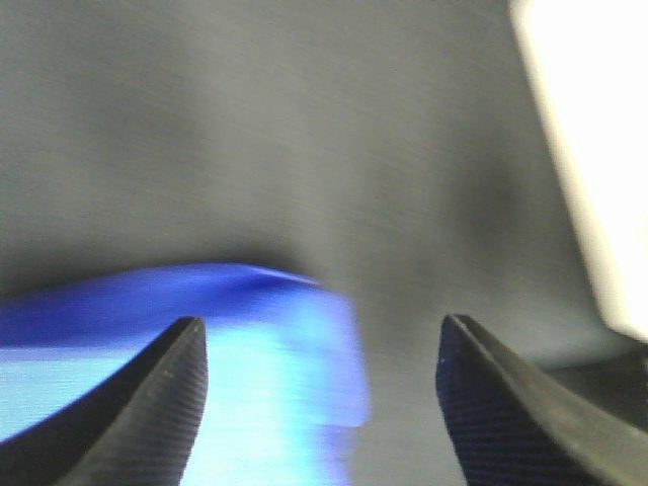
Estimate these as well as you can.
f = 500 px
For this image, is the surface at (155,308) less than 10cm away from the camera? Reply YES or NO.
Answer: NO
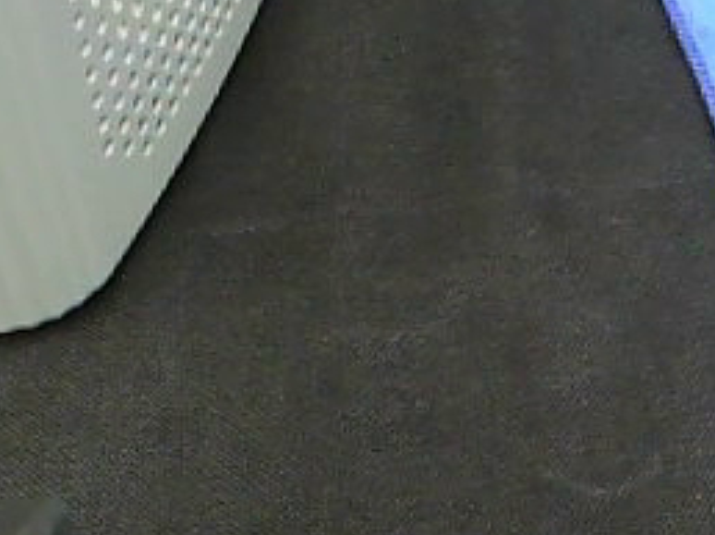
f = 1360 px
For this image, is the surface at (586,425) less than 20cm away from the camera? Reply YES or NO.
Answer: NO
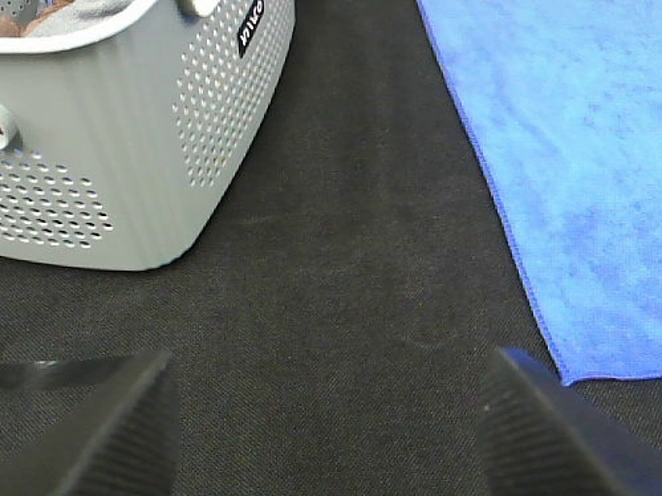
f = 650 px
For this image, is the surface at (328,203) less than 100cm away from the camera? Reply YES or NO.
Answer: YES
